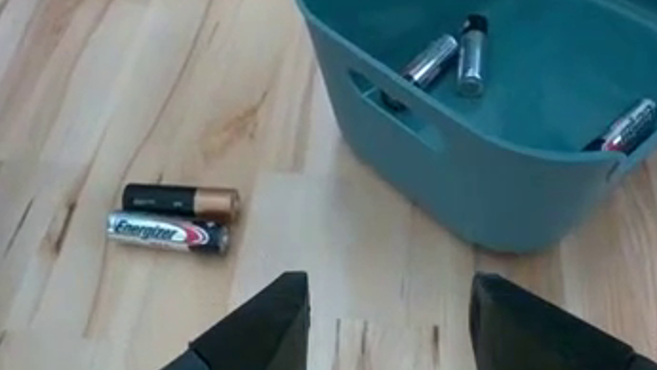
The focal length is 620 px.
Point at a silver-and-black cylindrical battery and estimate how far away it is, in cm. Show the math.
Pixel: (134, 227)
Opposite edges: (106, 224), (227, 240)
Apparent size = √((227 − 106)² + (240 − 224)²) = 122 px
Real size ≈ 5.1 cm
Depth = focal length × real size / apparent size = 620 × 5.1 / 122 = 25.9 cm
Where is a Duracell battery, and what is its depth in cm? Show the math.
Pixel: (168, 199)
Opposite edges: (122, 197), (238, 206)
Apparent size = √((238 − 122)² + (206 − 197)²) = 116 px
Real size ≈ 4.9 cm
Depth = focal length × real size / apparent size = 620 × 4.9 / 116 = 26.2 cm
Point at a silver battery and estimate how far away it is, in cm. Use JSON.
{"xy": [473, 37], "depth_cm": 30.8}
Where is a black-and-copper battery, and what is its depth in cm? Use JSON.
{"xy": [625, 130], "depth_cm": 26.7}
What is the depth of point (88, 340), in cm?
23.4
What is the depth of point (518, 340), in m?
0.08
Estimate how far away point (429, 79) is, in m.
0.30
